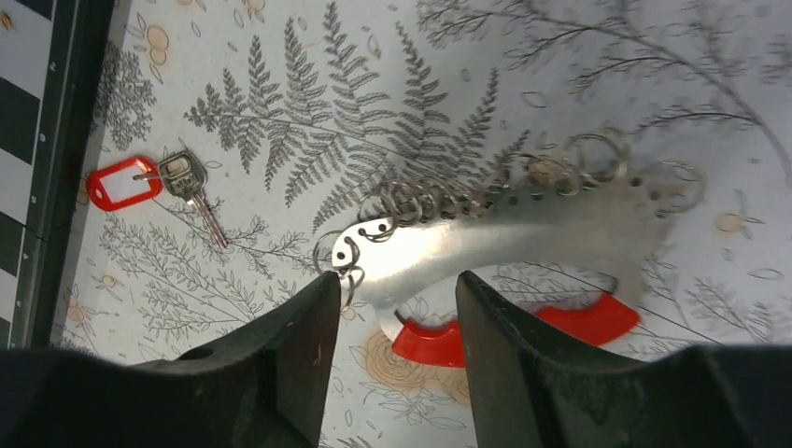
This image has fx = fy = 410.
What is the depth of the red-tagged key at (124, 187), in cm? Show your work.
Real size ≈ 2.2 cm
Edge pixels: (116, 164), (131, 204)
Size in pixels = √((131 - 116)² + (204 - 164)²) = 43 px
Distance = focal length × real size / size in pixels = 410 × 2.2 / 43 = 21.0 cm
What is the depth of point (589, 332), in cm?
18.7
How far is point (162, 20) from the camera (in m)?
0.179
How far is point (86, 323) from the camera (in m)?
0.256
